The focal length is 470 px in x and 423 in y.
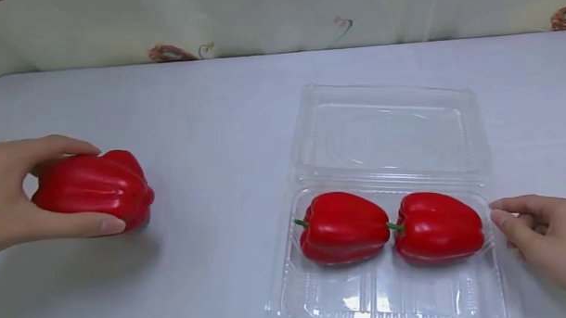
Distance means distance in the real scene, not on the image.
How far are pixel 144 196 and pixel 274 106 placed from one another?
0.259 meters

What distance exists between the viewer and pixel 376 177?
1.803ft

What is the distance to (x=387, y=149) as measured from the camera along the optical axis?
58.2cm

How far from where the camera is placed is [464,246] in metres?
0.464

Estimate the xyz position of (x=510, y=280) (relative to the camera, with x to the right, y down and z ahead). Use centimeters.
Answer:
(23.8, 14.1, 48.0)

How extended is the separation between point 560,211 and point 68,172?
436 mm

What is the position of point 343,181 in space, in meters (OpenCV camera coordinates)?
(0.072, 0.029, 0.554)

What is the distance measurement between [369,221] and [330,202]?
0.049m

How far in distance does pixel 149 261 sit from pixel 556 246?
0.404 m

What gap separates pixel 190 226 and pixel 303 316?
6.68 inches

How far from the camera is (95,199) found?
1.389 feet

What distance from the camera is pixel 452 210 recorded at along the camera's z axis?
18.57 inches

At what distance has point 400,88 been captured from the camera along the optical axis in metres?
0.629

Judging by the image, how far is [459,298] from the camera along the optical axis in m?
0.476

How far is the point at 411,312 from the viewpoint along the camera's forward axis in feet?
1.558

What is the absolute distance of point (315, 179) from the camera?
22.07 inches

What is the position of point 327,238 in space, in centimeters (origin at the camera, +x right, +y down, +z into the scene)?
(4.6, 8.8, 47.6)

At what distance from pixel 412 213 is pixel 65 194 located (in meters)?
0.312
